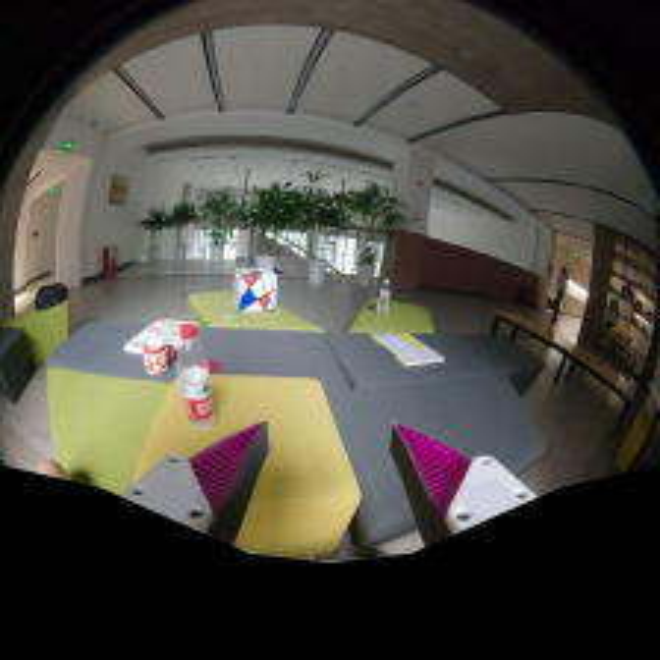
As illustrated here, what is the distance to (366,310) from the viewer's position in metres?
1.71

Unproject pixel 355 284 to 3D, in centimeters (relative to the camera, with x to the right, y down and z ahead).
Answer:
(48.5, -88.7, 503.8)

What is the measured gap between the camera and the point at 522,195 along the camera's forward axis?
4.51 meters

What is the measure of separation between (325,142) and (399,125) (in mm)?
2125

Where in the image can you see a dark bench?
[552, 337]

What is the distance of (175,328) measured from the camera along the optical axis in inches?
39.59

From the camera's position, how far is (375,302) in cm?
200.2

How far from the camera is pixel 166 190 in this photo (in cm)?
563.7

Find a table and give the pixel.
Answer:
[369, 413]

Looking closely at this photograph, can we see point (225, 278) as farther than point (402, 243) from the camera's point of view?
No

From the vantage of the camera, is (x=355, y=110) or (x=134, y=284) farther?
(x=134, y=284)

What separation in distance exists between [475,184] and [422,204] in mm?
2399

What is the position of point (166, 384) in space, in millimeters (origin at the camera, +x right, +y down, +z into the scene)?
(-495, 167, 651)

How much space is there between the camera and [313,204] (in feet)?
13.03

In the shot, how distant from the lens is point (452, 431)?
2.067ft

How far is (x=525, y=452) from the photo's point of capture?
51.8 centimetres

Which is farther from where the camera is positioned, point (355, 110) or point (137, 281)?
point (137, 281)

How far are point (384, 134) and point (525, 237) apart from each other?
7229 millimetres

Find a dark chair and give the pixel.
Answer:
[42, 304]

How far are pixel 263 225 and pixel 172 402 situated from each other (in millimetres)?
3780

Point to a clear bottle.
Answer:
(381, 296)
